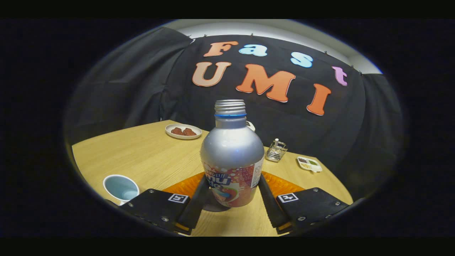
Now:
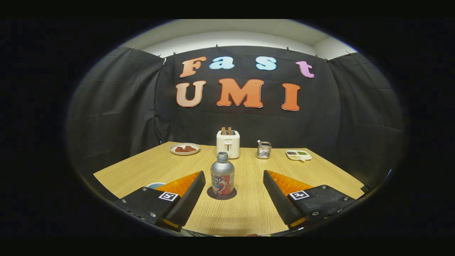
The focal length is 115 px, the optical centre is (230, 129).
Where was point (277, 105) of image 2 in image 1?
[302, 104]
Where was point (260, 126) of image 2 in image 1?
[277, 123]
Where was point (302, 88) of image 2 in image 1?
[332, 93]
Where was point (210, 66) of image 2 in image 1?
[240, 50]
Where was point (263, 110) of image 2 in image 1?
[286, 106]
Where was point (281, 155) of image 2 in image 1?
[291, 160]
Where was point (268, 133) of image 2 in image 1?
[284, 132]
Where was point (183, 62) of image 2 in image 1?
[212, 44]
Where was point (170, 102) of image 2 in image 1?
[185, 79]
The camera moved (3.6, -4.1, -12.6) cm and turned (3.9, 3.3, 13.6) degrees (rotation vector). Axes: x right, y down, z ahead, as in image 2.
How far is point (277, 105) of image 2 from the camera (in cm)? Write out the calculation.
Same point in image 1: (302, 104)
Lens distortion: too large to triangulate
Depth by eye ≈ 89.9 cm
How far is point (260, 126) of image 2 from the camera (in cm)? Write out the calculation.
Same point in image 1: (277, 123)
Lens distortion: small
Corrected for the turn = (277, 123) rotated by (-3.9, -3.3, -13.6) degrees = (268, 121)
Shift in x = 268 - 260 = 8 px, too small to triangulate
Depth by eye ≈ 95.4 cm
